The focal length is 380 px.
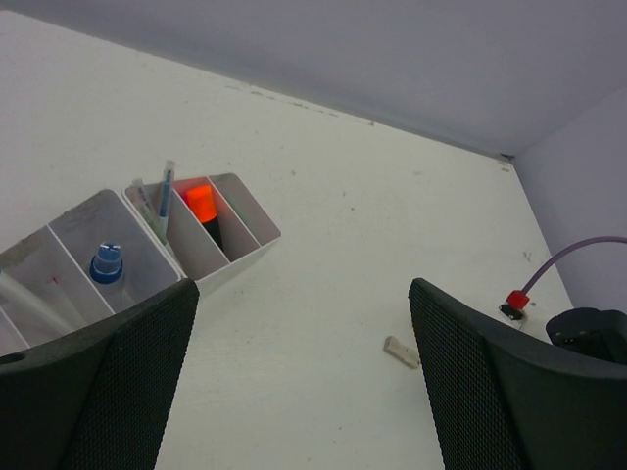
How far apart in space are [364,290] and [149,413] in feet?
1.457

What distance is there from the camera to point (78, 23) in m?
0.510

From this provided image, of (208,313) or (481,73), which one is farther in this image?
(481,73)

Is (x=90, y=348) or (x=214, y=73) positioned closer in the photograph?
(x=90, y=348)

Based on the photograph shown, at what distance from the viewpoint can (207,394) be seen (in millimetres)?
384

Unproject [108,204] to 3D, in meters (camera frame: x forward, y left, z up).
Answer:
(0.299, 0.167, 0.027)

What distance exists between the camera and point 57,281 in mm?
356

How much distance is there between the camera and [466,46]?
2.121 ft

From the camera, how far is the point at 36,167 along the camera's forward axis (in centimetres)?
39.8

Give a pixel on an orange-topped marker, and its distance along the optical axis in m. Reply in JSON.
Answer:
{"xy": [201, 204], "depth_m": 0.371}

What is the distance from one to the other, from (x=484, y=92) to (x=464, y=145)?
0.160 meters

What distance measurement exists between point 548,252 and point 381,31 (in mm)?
599

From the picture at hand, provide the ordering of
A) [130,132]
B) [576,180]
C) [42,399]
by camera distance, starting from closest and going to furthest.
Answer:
[42,399] < [130,132] < [576,180]

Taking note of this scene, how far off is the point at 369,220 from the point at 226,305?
0.275 meters

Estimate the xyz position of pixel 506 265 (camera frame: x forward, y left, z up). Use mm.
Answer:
(743, -366, -55)

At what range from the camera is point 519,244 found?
800 millimetres

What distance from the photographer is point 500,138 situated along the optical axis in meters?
0.906

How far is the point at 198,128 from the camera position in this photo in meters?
0.524
